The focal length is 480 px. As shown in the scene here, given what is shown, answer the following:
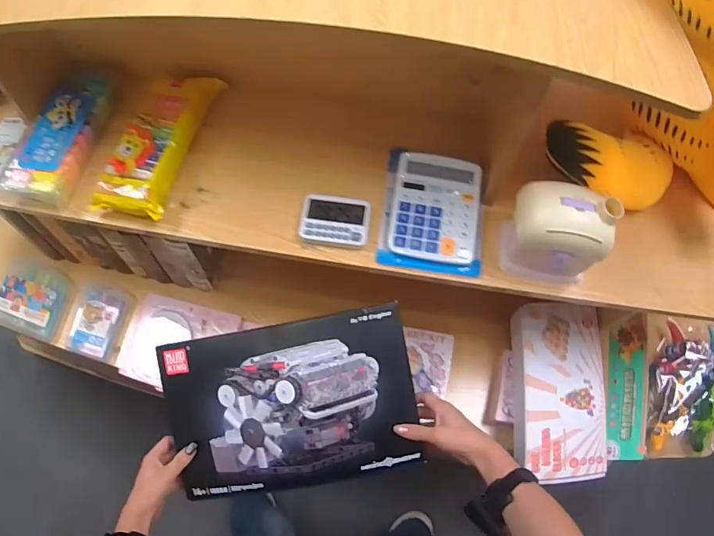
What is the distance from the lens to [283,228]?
2.133ft

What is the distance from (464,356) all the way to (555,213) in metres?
0.40

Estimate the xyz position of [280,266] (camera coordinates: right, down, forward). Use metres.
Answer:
(-0.144, -0.003, 0.898)

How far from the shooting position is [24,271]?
0.87 metres

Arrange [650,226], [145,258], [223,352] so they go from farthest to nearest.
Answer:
[145,258], [650,226], [223,352]

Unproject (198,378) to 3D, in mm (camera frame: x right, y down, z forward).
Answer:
(-197, 142, 576)

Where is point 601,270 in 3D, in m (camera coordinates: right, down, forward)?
(0.366, 0.009, 0.655)

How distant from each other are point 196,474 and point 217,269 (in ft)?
1.46

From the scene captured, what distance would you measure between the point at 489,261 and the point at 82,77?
0.75 meters

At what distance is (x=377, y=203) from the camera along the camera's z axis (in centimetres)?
67.2

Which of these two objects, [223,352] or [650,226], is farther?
[650,226]

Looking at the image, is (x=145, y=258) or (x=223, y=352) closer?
(x=223, y=352)

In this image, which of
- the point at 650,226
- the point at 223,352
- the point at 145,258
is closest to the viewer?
the point at 223,352

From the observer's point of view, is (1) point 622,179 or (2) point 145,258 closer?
(1) point 622,179

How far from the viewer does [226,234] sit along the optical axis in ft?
2.08

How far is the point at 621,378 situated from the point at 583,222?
0.51 m

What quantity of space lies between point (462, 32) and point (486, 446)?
17.72 inches

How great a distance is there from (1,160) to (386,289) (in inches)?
29.55

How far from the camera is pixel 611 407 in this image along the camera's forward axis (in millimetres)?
850

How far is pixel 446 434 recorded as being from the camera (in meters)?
0.56

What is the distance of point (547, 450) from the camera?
72.0cm

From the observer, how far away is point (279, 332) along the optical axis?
594mm

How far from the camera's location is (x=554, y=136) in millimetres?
658
